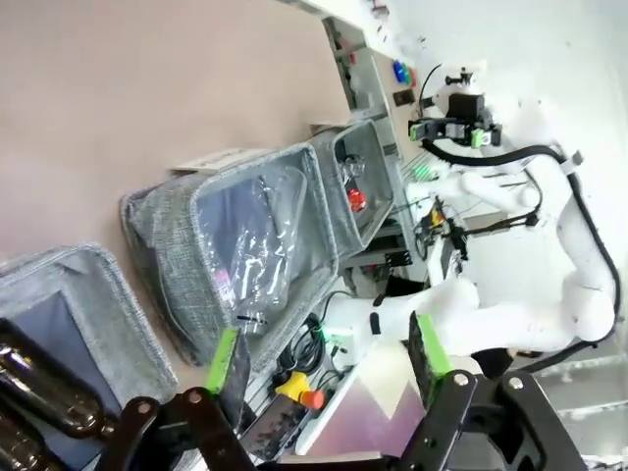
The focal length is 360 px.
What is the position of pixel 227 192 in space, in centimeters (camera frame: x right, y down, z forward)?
(-12.4, -6.8, 48.1)

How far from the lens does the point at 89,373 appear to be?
0.28m

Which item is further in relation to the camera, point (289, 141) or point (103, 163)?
point (289, 141)

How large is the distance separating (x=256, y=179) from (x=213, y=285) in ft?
0.84

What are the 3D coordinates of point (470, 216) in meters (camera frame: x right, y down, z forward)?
(1.347, -0.221, 2.873)

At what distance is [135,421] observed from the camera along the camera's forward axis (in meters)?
0.09

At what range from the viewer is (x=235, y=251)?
48.6cm

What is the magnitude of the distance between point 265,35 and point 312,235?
41.0 centimetres

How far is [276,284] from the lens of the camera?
0.55 m

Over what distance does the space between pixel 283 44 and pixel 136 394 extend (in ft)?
2.27

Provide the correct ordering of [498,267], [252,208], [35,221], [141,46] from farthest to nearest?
[498,267] → [252,208] → [141,46] → [35,221]

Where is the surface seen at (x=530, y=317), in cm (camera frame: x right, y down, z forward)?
(50.4, 17.8, 71.1)

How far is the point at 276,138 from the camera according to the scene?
2.008 ft

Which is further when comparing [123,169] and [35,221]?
[123,169]

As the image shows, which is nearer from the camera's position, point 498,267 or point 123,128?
point 123,128

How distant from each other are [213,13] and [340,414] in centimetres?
94.7

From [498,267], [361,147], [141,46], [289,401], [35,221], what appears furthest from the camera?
[498,267]

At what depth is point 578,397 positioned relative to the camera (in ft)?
8.22

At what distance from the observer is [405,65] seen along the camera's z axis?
219.3cm

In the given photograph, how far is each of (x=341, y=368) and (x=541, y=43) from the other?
3484 mm

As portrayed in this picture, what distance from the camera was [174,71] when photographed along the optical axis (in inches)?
16.45

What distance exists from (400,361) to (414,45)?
2.82 metres

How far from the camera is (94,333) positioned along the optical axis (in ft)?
0.96
